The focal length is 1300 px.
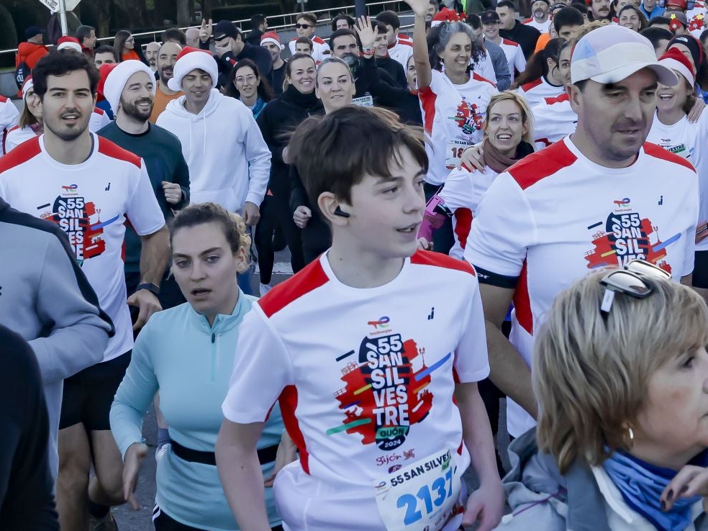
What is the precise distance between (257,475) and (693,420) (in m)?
1.28

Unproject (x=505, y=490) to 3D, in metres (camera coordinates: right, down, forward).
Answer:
(0.30, 0.44, 2.59)

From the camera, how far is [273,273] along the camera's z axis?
35.8 feet

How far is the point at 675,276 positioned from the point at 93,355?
184cm

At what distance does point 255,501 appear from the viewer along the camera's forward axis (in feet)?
10.5

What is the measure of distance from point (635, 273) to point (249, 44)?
1326 centimetres

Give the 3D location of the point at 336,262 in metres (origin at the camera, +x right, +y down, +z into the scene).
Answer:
(-0.04, -0.01, 3.20)

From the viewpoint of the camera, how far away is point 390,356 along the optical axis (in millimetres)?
3140

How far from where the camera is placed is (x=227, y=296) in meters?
4.25

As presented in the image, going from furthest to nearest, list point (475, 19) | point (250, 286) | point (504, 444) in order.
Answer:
point (475, 19) > point (250, 286) > point (504, 444)

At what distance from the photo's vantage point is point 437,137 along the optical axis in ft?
29.1

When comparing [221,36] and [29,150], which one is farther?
[221,36]

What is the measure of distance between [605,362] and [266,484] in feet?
5.52

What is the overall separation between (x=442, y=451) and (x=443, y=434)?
41mm

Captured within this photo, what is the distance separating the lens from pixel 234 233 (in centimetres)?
440

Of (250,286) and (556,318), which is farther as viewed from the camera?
(250,286)

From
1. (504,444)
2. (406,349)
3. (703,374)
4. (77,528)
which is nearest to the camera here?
(703,374)

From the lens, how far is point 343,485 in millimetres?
3122

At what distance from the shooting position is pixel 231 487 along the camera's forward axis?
323 cm

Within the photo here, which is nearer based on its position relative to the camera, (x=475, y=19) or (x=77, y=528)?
(x=77, y=528)

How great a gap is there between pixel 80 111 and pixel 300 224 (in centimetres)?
203

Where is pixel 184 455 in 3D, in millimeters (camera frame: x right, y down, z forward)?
(-514, 577, 4030)

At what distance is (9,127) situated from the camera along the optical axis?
1018 cm
